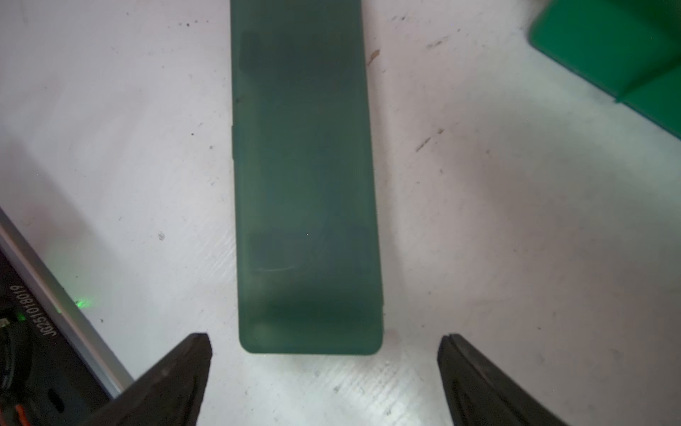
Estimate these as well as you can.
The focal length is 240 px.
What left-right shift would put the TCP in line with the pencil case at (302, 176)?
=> About 1.6 centimeters to the left.
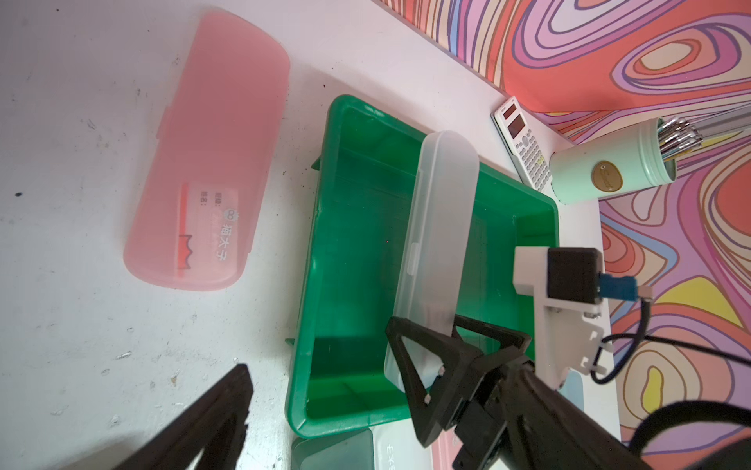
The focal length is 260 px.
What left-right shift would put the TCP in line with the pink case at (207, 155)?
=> About 13.2 centimeters to the left.
